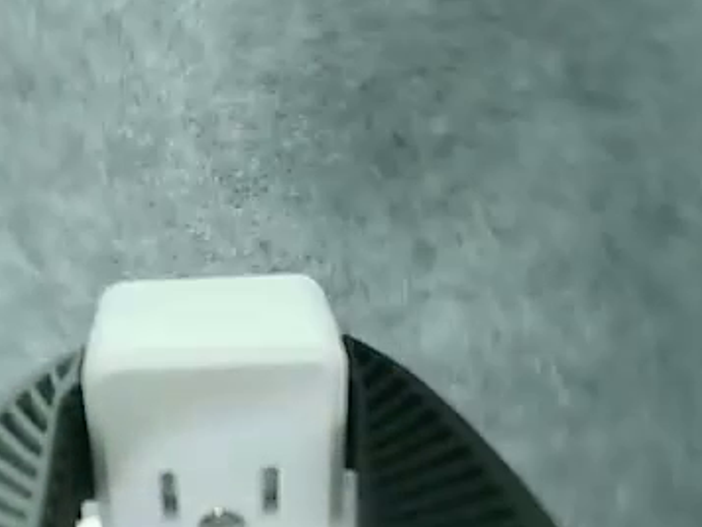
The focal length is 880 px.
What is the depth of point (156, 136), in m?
0.221
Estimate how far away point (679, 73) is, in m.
0.207
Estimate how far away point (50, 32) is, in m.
0.221
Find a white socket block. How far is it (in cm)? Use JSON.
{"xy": [213, 374], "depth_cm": 10.6}
